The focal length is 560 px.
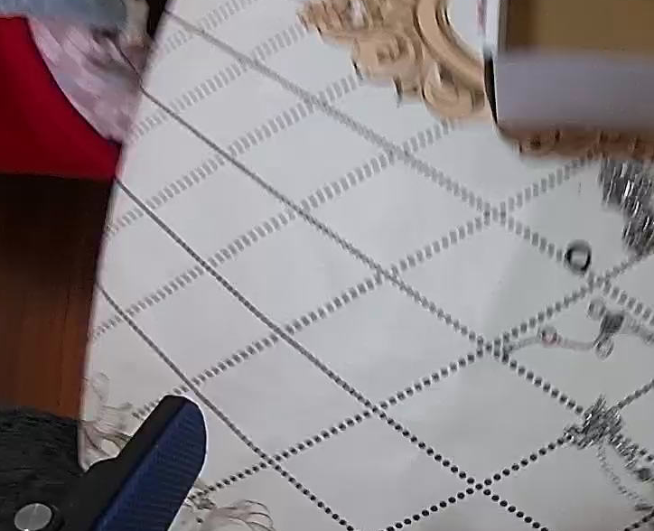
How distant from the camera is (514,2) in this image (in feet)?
0.962

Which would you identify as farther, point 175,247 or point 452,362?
point 175,247

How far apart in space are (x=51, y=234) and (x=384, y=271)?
888mm

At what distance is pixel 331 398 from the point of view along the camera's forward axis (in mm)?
275

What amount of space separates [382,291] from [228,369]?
0.312 ft

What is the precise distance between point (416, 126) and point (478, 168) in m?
0.043

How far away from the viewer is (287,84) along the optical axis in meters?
0.330

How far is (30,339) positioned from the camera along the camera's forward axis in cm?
92.6

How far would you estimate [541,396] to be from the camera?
0.242 metres

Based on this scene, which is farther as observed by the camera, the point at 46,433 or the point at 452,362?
the point at 46,433

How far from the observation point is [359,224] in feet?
0.959

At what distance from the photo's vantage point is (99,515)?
0.078 metres

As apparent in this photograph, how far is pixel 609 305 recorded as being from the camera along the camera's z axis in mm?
241

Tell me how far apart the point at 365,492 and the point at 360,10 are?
0.284m

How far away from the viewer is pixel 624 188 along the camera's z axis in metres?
0.251

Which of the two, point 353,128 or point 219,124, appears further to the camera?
point 219,124

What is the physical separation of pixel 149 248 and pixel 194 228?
3.4 cm

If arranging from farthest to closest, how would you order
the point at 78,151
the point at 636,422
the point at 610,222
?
1. the point at 78,151
2. the point at 610,222
3. the point at 636,422

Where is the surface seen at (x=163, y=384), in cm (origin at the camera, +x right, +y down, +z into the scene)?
(-9.6, 6.8, 30.7)

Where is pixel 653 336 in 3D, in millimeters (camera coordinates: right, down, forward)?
(154, 36, 230)

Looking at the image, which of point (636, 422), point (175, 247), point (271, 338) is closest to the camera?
point (636, 422)

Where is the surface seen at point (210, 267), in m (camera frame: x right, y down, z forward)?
(-0.067, 0.002, 0.315)

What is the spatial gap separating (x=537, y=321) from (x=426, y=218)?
0.077m
